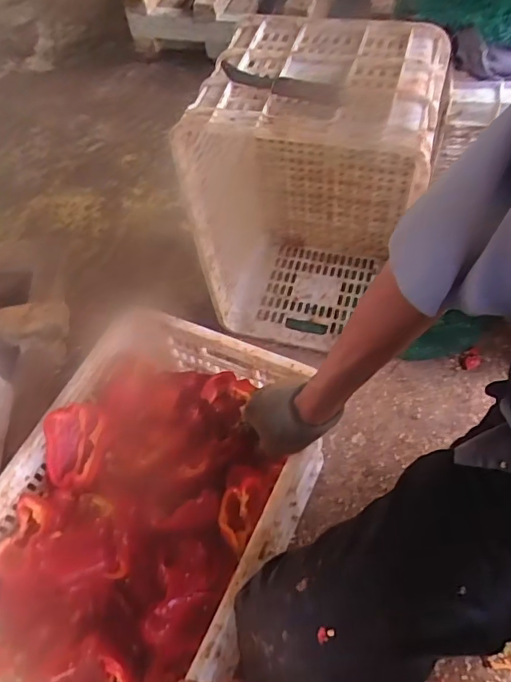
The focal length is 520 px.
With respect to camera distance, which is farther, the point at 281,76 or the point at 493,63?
the point at 493,63

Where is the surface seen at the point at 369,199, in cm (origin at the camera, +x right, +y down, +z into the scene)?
(24.1, -29.8, 110.8)

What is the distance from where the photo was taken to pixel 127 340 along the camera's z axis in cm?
84.9

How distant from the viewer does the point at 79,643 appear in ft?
2.113

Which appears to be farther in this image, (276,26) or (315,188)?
(315,188)

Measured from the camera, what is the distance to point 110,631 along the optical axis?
0.665m

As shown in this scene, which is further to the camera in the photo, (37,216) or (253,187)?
(37,216)

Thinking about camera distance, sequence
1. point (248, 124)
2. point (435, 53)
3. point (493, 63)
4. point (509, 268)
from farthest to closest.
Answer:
point (493, 63) > point (435, 53) > point (248, 124) > point (509, 268)

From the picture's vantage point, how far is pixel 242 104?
73.0 cm

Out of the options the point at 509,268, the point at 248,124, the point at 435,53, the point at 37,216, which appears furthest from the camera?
the point at 37,216

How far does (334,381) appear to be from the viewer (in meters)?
0.608

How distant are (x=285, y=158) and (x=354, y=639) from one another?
905 mm

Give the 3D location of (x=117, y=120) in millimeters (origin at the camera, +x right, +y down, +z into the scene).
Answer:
(-419, -669, 1590)

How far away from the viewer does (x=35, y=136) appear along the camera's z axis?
1.539m

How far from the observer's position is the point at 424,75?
77.1cm

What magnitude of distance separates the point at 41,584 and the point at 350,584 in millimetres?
460

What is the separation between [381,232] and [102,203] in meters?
0.736

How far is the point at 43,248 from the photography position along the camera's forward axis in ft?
4.038

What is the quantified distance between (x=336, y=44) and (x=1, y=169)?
3.646ft

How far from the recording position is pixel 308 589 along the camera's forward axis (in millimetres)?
389

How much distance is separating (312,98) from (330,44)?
0.190 metres

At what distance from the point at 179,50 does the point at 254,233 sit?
71.8 centimetres

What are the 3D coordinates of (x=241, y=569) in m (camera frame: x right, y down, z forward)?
(-0.017, 0.264, 0.608)
